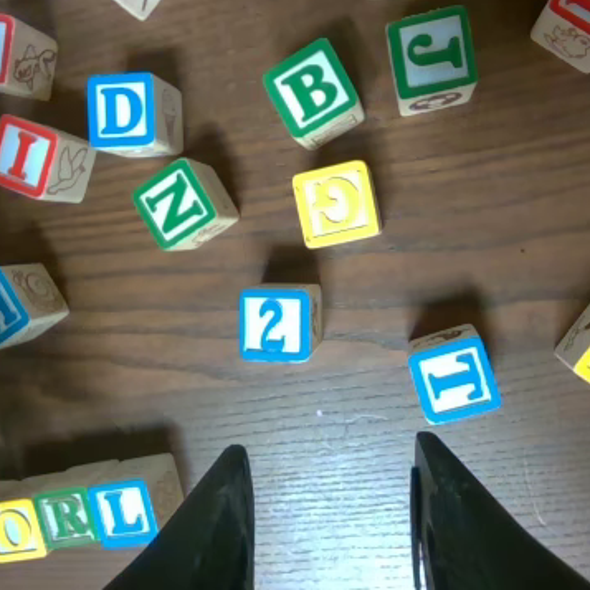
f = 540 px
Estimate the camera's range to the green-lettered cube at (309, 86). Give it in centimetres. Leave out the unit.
20.9
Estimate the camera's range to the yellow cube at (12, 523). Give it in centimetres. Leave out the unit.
25.2
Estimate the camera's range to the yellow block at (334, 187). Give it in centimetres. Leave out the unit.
21.1
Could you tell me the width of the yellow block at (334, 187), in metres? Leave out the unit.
0.030
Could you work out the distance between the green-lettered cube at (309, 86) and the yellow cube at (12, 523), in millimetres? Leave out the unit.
241
